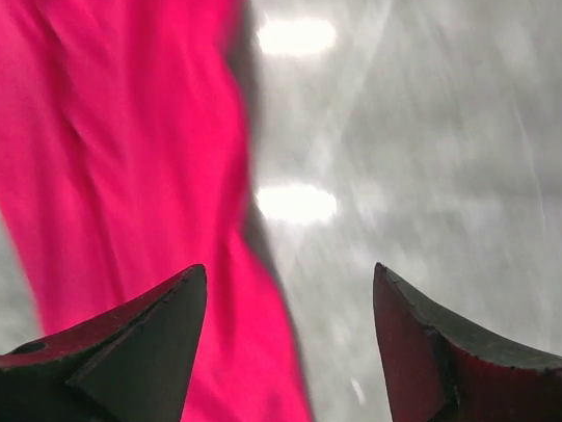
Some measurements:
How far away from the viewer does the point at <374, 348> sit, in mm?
The depth is 268 millimetres.

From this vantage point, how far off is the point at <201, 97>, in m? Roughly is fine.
The camera is 0.24 metres from the point at <201, 97>.

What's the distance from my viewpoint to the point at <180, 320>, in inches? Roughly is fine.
Estimated at 5 inches.

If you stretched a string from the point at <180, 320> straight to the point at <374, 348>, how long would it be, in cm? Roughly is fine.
~18 centimetres

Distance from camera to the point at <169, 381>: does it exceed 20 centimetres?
no

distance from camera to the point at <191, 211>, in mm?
265 millimetres from the camera.

